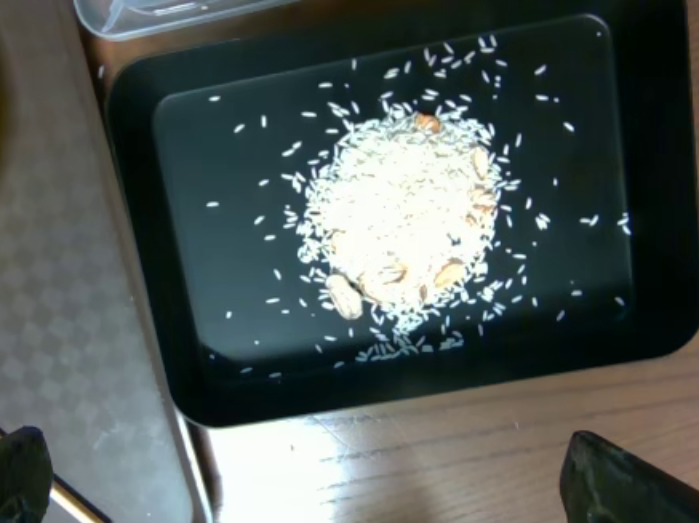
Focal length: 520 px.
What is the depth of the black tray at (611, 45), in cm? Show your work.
Real span ≈ 27.8 cm
Opposite edges: (140, 248), (693, 155)
Span in the image = √((693 − 140)² + (248 − 155)²) = 561 px
Distance = focal length × real span / span in the image = 520 × 27.8 / 561 = 25.8 cm
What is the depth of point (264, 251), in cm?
29.2
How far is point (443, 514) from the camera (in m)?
0.318
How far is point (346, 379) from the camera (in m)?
0.298
